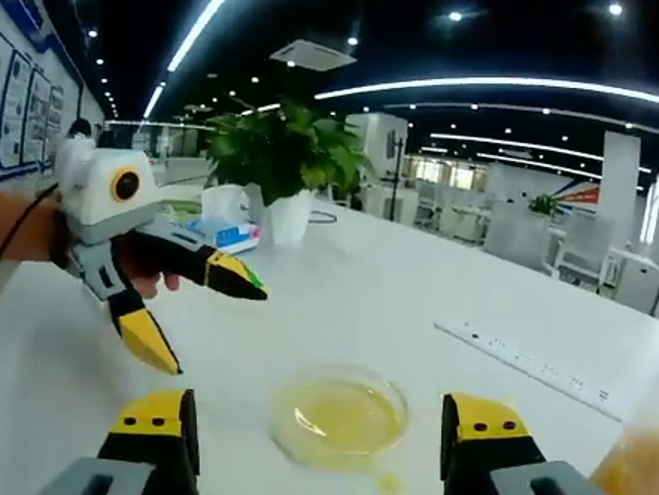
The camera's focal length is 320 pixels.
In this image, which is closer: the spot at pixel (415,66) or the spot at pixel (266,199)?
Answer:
spot at pixel (266,199)
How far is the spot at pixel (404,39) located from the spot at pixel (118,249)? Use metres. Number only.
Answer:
4.10
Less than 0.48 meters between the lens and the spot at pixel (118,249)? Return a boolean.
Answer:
true
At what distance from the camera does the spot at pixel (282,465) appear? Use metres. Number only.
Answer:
0.17
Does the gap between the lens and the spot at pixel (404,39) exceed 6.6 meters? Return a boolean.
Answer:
false
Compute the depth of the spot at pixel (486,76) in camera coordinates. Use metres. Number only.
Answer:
3.38
